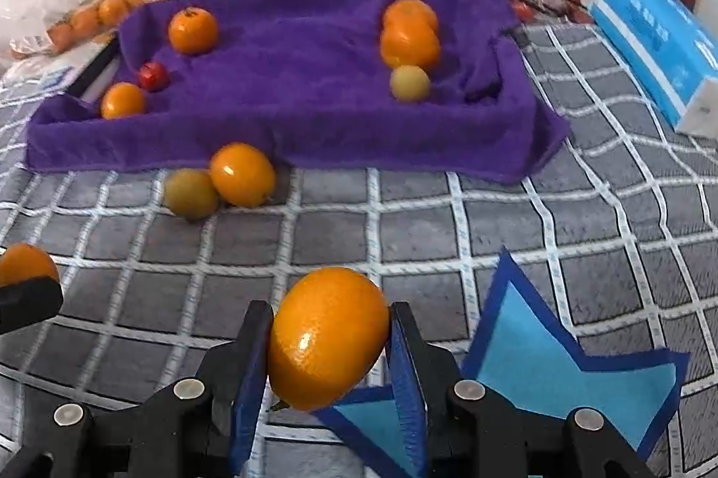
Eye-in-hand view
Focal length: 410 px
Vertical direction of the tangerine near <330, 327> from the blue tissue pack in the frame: down
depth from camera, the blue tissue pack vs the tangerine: farther
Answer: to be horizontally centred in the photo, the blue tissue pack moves left.
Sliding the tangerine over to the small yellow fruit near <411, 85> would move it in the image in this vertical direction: up.
